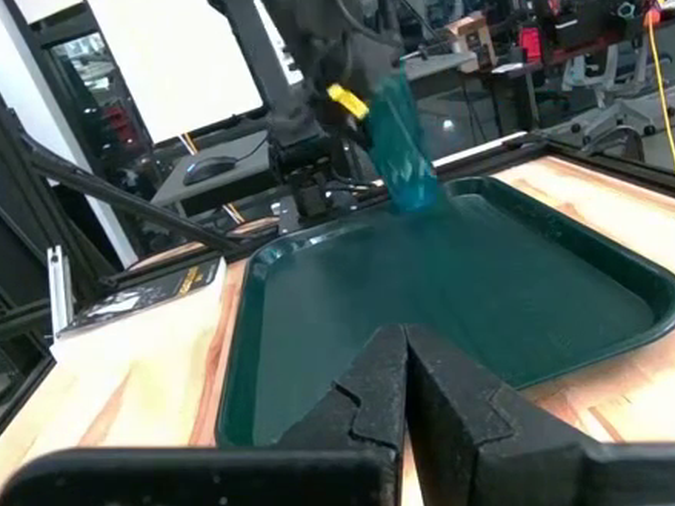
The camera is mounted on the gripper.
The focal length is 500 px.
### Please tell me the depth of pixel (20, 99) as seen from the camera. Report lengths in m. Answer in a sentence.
Relative to the camera, pixel (20, 99) sits at a depth of 3.116 metres.

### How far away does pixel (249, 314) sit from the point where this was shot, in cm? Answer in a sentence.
From where the picture was taken, pixel (249, 314) is about 53.4 centimetres away.

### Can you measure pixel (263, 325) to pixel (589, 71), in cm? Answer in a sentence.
Between pixel (263, 325) and pixel (589, 71), the distance is 364.6 centimetres.

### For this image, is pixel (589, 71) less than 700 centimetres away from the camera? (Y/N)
Y

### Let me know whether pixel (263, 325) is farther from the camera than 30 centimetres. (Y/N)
Y

